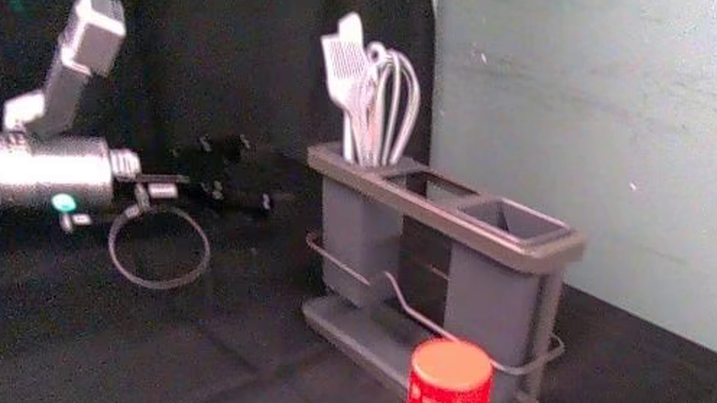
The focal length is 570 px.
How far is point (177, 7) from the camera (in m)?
0.828
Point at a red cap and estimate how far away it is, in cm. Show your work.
Position in the image: (451, 373)
Edges: (409, 383), (489, 392)
Apparent span = sqrt((489 - 409)**2 + (392 - 383)**2) = 81 px
Real span ~ 2.8 cm
Distance = focal length * real span / apparent span = 570 * 2.8 / 81 = 19.7 cm
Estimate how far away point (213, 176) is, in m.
0.510
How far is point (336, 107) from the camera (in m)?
1.034
